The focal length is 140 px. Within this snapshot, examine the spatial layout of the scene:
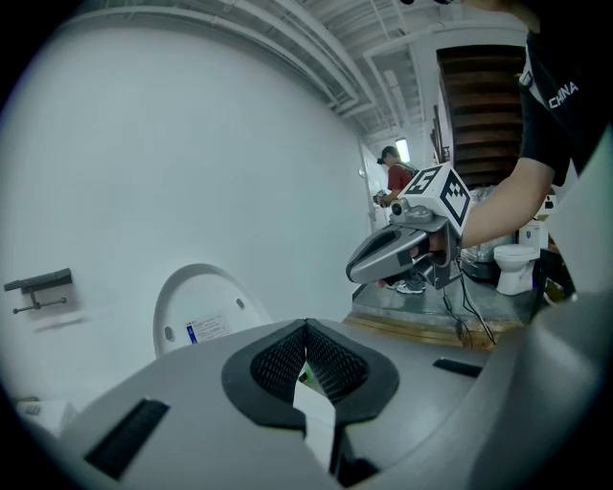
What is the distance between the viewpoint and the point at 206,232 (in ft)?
1.737

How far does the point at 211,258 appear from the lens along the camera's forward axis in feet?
1.774

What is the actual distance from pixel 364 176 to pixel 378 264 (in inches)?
88.51

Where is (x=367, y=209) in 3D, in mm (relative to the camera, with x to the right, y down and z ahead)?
(881, -521, 1948)

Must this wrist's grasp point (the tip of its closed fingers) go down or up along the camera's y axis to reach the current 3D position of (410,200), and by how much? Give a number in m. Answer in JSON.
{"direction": "up", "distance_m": 0.115}

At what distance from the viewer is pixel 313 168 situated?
1.070m

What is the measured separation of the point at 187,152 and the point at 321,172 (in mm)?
971

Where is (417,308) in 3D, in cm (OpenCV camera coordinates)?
(104.9, 59.8, 110.5)

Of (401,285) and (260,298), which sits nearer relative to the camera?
(260,298)

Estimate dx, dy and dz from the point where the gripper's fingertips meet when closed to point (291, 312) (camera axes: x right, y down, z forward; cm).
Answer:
(-9.5, 36.3, 73.8)

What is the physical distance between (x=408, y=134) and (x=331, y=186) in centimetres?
240.3

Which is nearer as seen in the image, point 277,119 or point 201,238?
point 201,238

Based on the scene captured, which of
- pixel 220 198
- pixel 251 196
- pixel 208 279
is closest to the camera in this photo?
pixel 208 279

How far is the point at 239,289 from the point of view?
527 millimetres

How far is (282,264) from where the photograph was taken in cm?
81.6

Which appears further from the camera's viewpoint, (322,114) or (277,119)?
(322,114)

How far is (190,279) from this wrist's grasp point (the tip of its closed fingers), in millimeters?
498

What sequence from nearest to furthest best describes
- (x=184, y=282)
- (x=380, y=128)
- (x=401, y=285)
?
(x=184, y=282) < (x=401, y=285) < (x=380, y=128)

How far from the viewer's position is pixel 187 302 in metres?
0.381

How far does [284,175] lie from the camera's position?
85.3 centimetres

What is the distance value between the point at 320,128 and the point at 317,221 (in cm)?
97.5

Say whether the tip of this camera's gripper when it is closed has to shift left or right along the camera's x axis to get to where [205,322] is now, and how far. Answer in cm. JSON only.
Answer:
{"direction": "left", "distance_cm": 35.5}

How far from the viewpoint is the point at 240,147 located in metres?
0.634

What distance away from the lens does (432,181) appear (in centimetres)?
13.8

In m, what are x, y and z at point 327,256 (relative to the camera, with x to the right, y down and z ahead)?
(0.171, 0.086, 1.150)

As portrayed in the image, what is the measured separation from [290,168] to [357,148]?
1638mm

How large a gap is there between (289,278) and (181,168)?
771 mm
